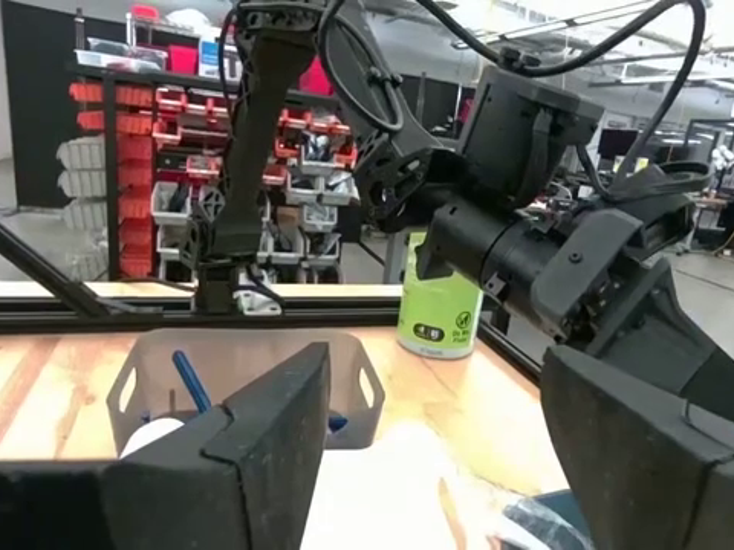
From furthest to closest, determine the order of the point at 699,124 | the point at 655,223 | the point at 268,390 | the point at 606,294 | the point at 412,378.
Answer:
the point at 699,124 > the point at 412,378 > the point at 655,223 > the point at 606,294 > the point at 268,390

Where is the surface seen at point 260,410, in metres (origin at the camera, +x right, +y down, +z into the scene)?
(-0.015, 0.020, 0.072)

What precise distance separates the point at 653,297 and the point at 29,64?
4.15m

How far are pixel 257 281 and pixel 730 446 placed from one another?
2.151 ft

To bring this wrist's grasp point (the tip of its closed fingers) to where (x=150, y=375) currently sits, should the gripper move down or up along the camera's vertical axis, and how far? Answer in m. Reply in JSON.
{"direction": "down", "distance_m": 0.070}

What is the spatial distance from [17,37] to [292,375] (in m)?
4.26

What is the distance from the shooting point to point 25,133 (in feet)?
11.16

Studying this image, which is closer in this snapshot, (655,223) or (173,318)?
(655,223)

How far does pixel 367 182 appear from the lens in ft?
1.15

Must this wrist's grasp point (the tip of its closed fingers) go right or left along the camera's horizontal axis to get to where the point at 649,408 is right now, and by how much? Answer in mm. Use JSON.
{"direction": "right", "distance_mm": 27}

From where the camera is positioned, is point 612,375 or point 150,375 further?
point 150,375

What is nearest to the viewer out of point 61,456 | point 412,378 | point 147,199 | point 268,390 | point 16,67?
point 268,390

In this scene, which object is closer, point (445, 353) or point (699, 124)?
point (445, 353)

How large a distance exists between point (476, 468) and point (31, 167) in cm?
394.8

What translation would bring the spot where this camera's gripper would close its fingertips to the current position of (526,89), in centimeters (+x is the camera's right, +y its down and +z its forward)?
(7.5, -12.3, 16.3)

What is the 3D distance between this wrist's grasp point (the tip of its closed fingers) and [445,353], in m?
0.54

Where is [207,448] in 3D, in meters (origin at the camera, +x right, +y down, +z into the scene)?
(-0.020, 0.021, 0.061)

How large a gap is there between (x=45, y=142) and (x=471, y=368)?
376.8 centimetres

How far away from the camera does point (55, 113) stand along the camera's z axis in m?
3.38

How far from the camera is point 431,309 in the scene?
622mm

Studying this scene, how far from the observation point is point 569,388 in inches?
3.50

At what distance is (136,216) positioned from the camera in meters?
2.42

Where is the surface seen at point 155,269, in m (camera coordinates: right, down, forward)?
(-1.046, -0.026, 2.475)

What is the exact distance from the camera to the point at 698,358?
214 mm

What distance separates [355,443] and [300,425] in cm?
30.0

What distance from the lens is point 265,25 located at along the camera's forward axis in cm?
44.3

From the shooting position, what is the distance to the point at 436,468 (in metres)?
0.31
